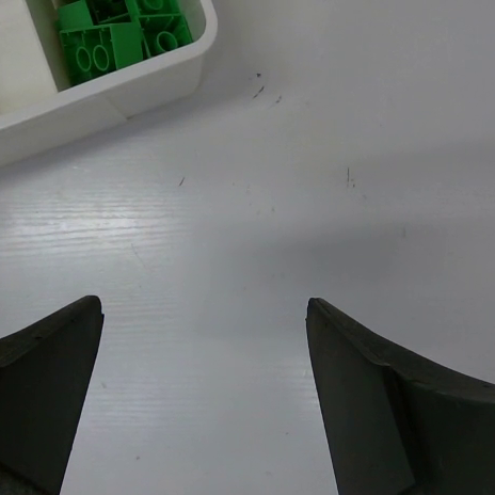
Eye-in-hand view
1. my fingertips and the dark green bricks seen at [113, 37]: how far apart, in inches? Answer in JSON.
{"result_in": 6.0}
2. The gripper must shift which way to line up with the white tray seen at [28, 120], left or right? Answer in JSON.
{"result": "left"}
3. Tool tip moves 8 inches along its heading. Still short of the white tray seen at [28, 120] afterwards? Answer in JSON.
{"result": false}
